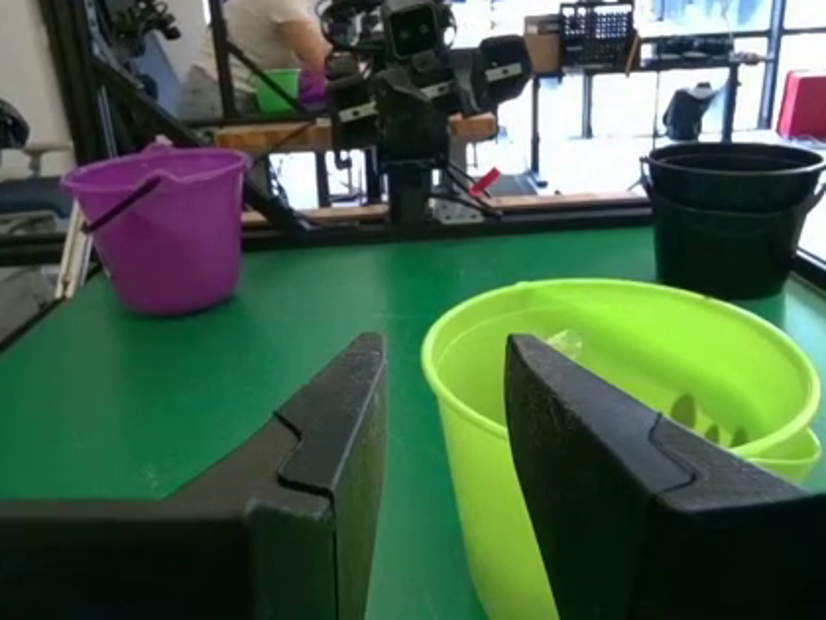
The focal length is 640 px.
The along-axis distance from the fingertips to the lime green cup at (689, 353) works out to 17.1 centimetres.
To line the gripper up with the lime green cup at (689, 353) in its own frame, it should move 12.6 centimetres right and 9.0 centimetres down.
